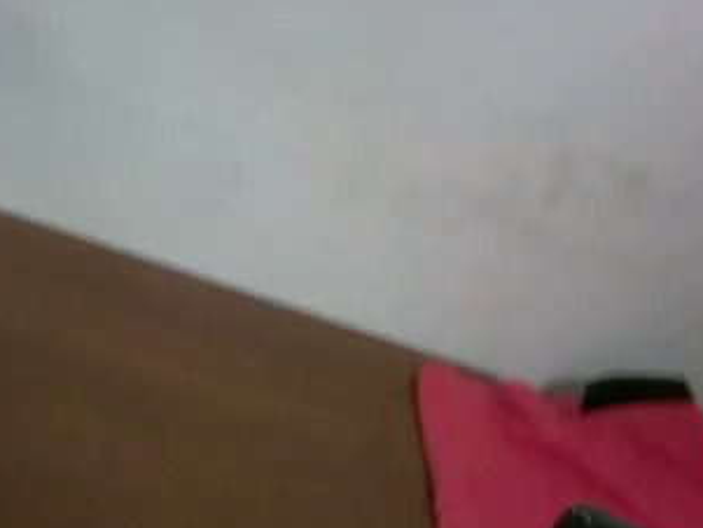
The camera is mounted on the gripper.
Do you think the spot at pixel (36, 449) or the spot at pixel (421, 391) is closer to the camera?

The spot at pixel (36, 449)

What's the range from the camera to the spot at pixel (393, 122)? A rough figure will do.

About 57 centimeters

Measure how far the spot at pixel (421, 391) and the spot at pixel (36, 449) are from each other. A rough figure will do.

About 29 centimeters

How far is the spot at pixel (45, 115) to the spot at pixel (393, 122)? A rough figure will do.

About 27 centimeters

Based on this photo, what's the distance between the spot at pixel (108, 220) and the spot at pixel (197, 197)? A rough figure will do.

About 8 centimeters

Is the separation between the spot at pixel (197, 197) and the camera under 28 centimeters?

Nope

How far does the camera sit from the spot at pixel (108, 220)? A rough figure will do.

About 62 centimeters

